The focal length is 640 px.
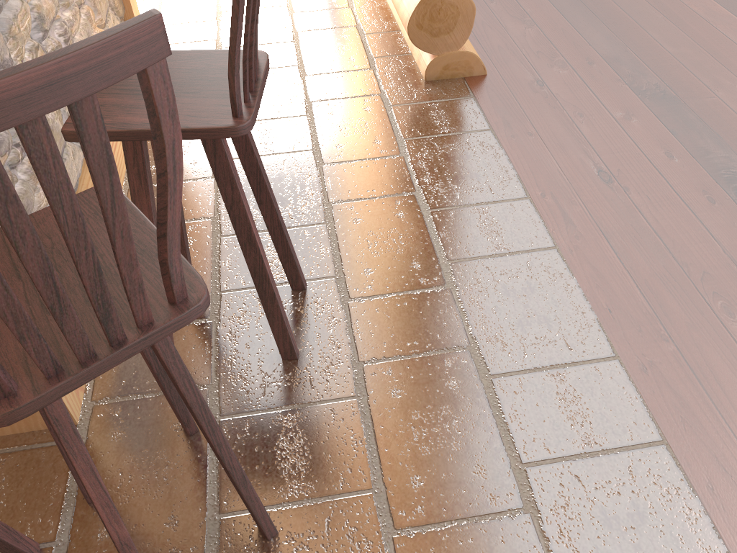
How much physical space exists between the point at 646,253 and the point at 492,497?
3.76 ft

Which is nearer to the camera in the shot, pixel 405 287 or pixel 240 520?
pixel 240 520

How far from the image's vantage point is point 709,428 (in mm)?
1799

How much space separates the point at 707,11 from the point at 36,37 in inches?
141

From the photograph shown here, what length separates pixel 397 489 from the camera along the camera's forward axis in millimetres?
1698

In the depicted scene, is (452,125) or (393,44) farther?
(393,44)

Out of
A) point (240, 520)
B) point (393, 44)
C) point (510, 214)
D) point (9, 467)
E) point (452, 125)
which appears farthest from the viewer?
point (393, 44)

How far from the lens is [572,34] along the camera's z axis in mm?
3592

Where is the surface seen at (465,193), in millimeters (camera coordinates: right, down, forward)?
(394, -338, 2595)

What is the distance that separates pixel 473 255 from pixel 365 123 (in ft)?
3.30

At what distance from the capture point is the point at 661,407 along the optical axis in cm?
185

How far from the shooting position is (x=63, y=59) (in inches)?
24.8

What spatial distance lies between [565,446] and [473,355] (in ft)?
1.28

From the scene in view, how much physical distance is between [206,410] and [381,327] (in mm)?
910

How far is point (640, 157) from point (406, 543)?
196 cm

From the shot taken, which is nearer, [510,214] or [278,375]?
[278,375]

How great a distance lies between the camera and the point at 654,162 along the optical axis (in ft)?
8.89

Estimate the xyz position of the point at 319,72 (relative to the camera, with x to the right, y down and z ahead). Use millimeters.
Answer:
(-256, -1076, 3366)

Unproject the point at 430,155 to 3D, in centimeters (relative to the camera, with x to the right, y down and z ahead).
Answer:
(27, -53, 279)

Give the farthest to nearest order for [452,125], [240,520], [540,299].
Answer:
[452,125] → [540,299] → [240,520]

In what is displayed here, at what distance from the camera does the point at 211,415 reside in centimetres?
129

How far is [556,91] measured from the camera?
3150 mm

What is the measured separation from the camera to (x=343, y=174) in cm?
271
